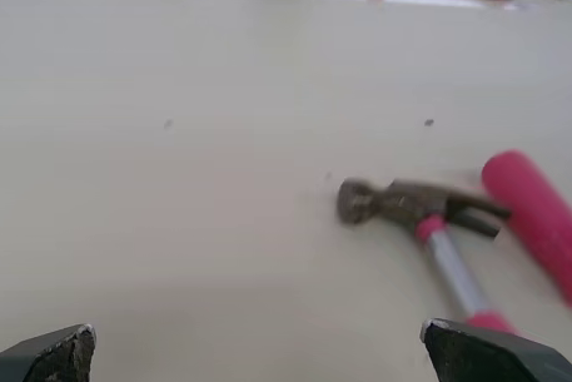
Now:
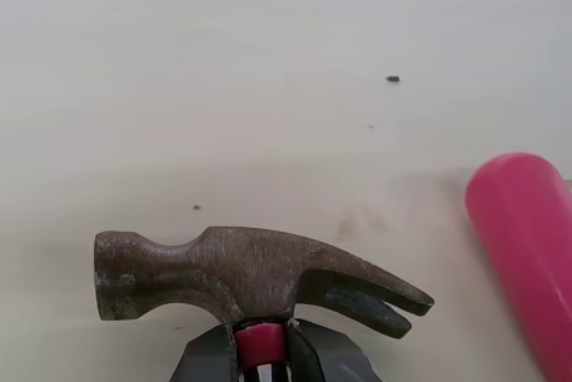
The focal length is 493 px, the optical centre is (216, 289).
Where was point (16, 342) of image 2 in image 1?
[246, 206]
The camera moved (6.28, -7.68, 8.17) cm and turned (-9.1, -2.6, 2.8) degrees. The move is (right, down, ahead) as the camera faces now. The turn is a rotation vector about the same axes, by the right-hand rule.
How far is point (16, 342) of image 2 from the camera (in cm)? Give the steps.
In image 1: (246, 206)
Lens distortion: small
With the camera's turn undone = (246, 206) rotated by (9.1, 2.6, -2.8) degrees = (264, 120)
Disparity in x = 264 - 16 = 248 px
Pixels from centre = 264 - 216 = 48 px
Depth = (focal length * move right - pixels from centre * move ahead) / disparity = (493 * 6.28 - 48 * 8.17) / 248 = (3096.04 - 392.16) / 248 = 2703.88 / 248 = 10.9 cm
